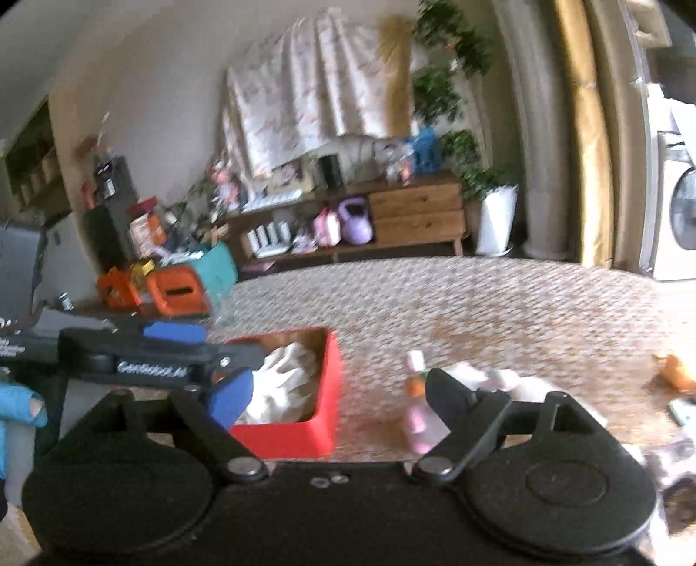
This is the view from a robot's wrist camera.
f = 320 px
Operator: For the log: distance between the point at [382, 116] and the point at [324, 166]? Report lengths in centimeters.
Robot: 48 centimeters
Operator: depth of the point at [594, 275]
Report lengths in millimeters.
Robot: 517 millimeters
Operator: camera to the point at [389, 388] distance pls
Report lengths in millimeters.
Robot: 419 millimeters
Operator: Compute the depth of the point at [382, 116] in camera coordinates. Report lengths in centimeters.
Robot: 162 centimeters
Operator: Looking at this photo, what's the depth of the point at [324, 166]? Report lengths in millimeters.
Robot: 1885 millimeters
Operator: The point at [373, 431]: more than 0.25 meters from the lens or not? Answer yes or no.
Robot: yes
